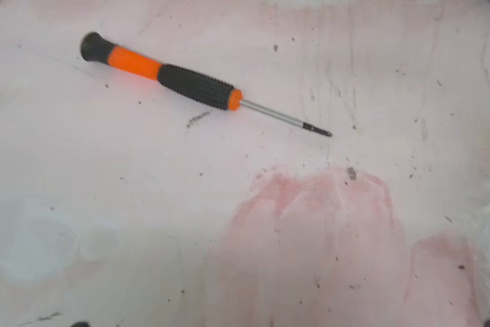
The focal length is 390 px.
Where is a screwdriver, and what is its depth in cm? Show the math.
Position in the image: (200, 87)
Edge pixels: (81, 42), (309, 130)
Apparent size = √((309 - 81)² + (130 - 42)²) = 244 px
True size ≈ 13.3 cm
Distance = focal length × true size / apparent size = 390 × 13.3 / 244 = 21.3 cm
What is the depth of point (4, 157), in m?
0.193
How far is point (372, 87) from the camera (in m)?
0.210
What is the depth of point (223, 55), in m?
0.225
